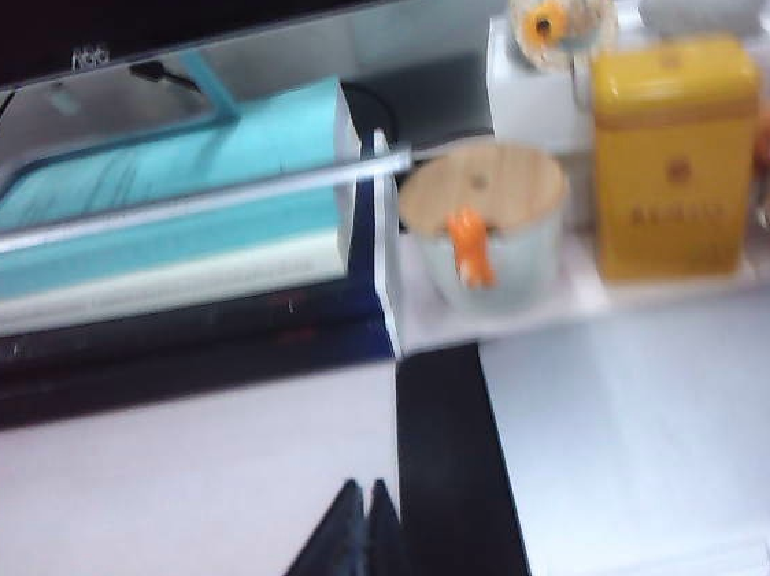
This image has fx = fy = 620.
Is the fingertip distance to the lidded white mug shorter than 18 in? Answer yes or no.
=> yes
